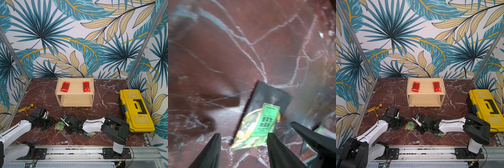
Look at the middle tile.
Is the fingertip distance to the green tea bag @ (x=262, y=120) shorter than 100 mm? Answer: yep
